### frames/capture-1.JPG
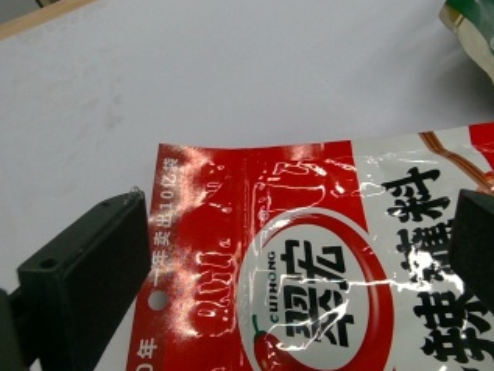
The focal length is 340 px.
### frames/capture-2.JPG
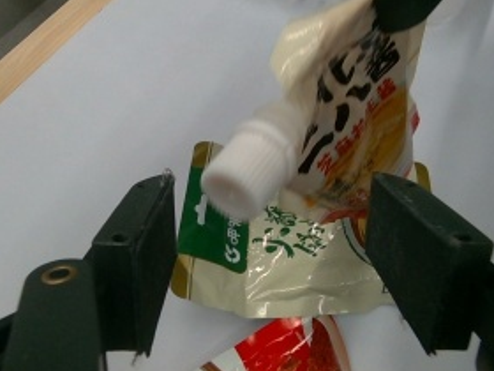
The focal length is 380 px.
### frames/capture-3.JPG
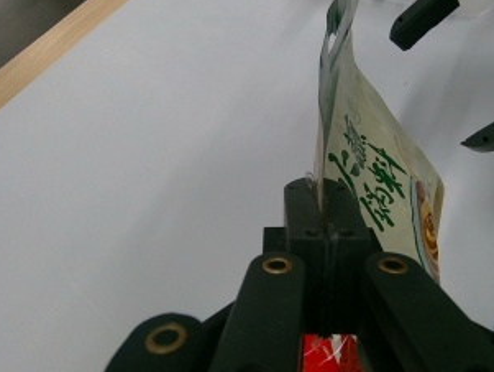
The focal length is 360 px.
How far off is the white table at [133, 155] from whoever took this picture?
approx. 297 millimetres
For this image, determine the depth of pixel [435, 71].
approx. 290 millimetres
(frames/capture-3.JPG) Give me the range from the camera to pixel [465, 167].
approx. 240 millimetres
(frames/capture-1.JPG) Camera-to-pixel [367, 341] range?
approx. 128 millimetres
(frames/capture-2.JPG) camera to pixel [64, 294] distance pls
approx. 62 millimetres
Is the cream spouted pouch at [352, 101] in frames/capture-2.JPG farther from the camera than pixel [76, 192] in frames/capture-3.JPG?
no
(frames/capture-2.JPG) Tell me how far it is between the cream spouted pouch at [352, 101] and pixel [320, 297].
approx. 141 millimetres
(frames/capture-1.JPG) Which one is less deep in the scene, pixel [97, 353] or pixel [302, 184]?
pixel [97, 353]
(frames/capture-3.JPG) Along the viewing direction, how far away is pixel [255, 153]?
approx. 278 millimetres
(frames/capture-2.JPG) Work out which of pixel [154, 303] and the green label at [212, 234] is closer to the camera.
pixel [154, 303]
